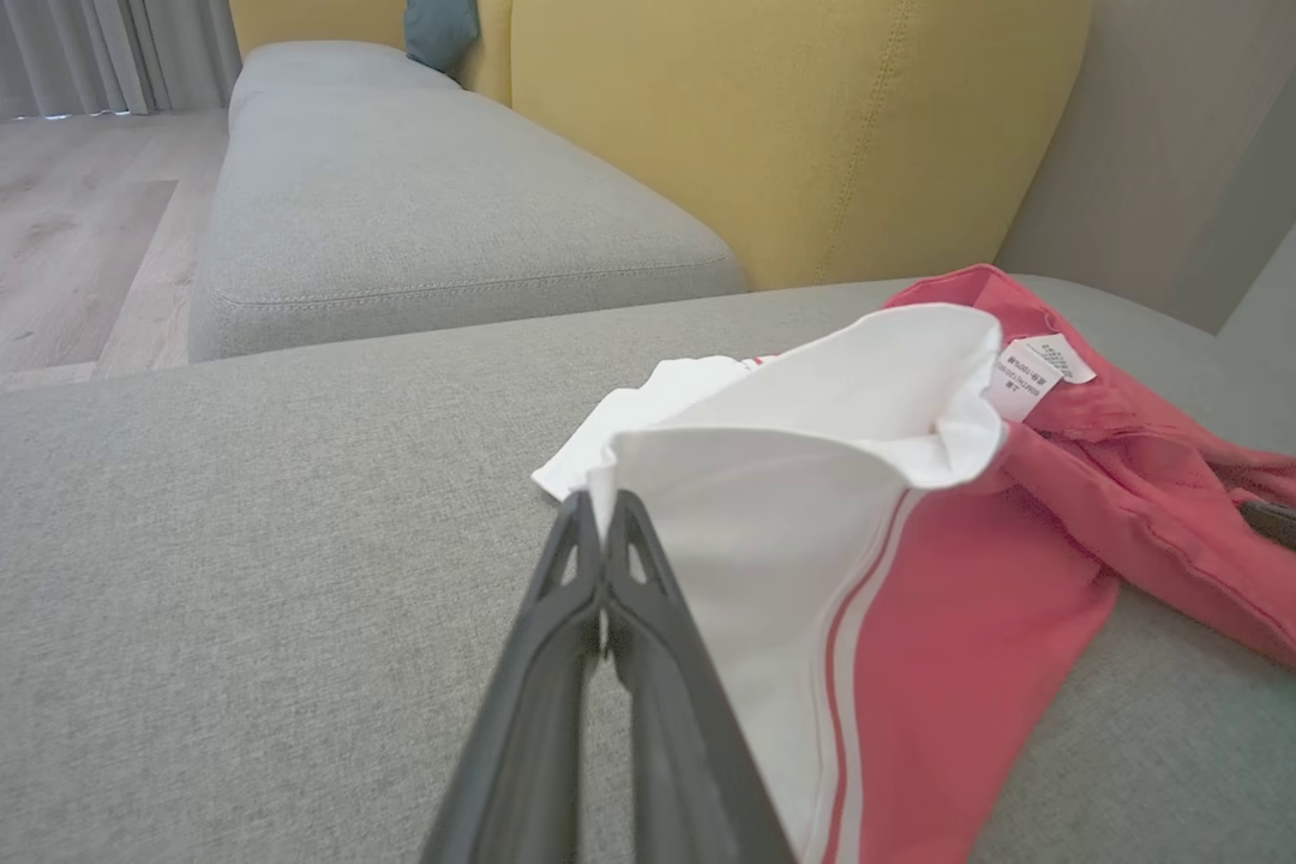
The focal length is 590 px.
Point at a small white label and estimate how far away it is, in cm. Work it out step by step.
Location: (1050, 346)
Opposite edges: (1037, 337), (1091, 378)
Span in pixels = √((1091 - 1037)² + (378 - 337)²) = 68 px
Physical span ≈ 2.7 cm
Depth = focal length × physical span / span in pixels = 590 × 2.7 / 68 = 23.4 cm
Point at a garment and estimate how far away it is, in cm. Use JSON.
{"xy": [965, 607], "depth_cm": 20.0}
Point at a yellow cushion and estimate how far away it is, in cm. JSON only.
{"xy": [837, 124], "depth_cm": 56.1}
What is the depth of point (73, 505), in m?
0.223
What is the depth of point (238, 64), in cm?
275.2
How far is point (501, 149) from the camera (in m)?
0.799
